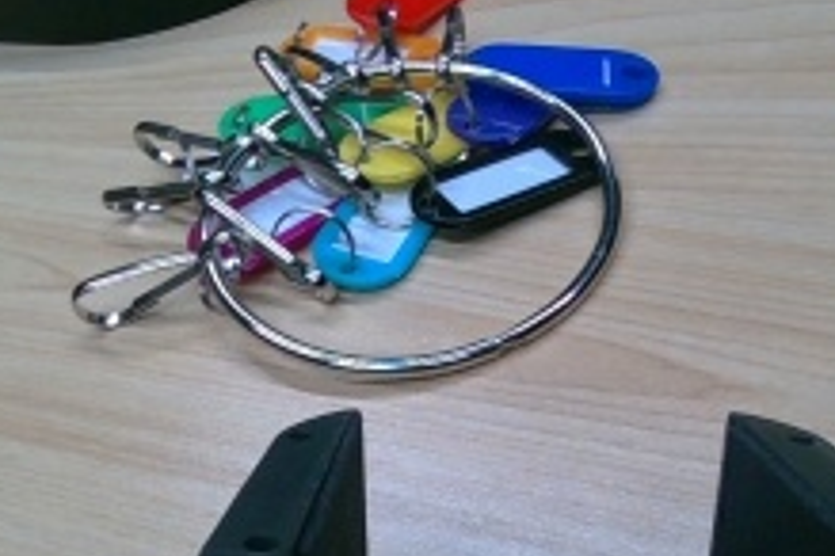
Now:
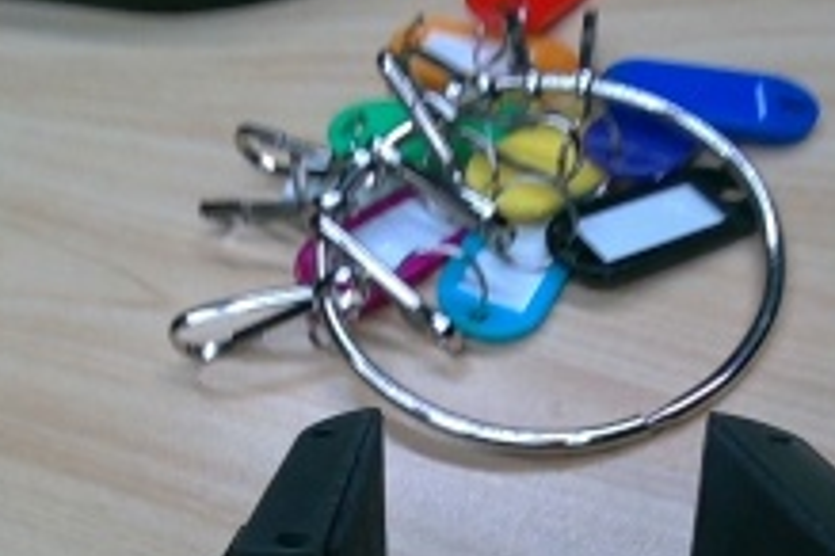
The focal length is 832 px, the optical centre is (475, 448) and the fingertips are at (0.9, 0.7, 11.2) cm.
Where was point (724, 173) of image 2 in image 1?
[573, 135]
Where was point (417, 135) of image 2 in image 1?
[294, 119]
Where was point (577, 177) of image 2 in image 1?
[436, 144]
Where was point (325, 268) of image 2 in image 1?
[208, 233]
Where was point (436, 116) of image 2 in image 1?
[310, 101]
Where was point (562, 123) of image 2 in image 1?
[415, 98]
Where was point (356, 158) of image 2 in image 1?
[238, 141]
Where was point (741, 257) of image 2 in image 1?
[586, 203]
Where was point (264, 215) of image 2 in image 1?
[164, 201]
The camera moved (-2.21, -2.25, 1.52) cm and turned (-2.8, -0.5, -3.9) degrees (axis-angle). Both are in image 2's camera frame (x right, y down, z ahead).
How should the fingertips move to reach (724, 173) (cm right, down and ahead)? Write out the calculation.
In image 1: (573, 135)
Lens distortion: small
Without the rotation = (573, 135) rotated by (2.8, 0.5, 3.9) degrees = (605, 95)
Disparity in x = 605 - 724 = -119 px
Pixels from centre = 605 - 475 = 130 px
Depth = (focal length * move right - pixels from centre * move ahead) / disparity = (832 * (-2.21) - 130 * 1.52) / (-119) = (-1838.72 - 197.6) / (-119) = -2036.32 / (-119) = 17.1 cm
Right of the camera = (x - centre x) * depth / focal length = (724 - 475) * 17.1 / 832 = 5.1 cm
Down from the camera = (y - centre y) * depth / focal length = (173 - 448) * 17.1 / 832 = -5.7 cm
Offset = (right, down, depth) - fingertips = (5.1, -5.7, 17.1) - (0.9, 0.7, 11.2) = (4.2, -6.4, 5.9) cm
Would closing now pinch that exact spot? no
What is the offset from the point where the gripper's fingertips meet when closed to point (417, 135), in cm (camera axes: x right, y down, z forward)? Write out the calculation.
In image 1: (294, 119)
Lens distortion: small
Without the rotation = (294, 119) rotated by (2.8, 0.5, 3.9) degrees = (322, 60)
Disparity in x = 322 - 417 = -95 px
Pixels from centre = 322 - 475 = -153 px
Depth = (focal length * move right - pixels from centre * move ahead) / disparity = (832 * (-2.21) - (-153) * 1.52) / (-95) = (-1838.72 - (-232.56)) / (-95) = -1606.16 / (-95) = 16.9 cm
Right of the camera = (x - centre x) * depth / focal length = (417 - 475) * 16.9 / 832 = -1.2 cm
Down from the camera = (y - centre y) * depth / focal length = (135 - 448) * 16.9 / 832 = -6.4 cm
Offset = (right, down, depth) - fingertips = (-1.2, -6.4, 16.9) - (0.9, 0.7, 11.2) = (-2.1, -7.1, 5.7) cm
Would closing now pinch that exact spot? no
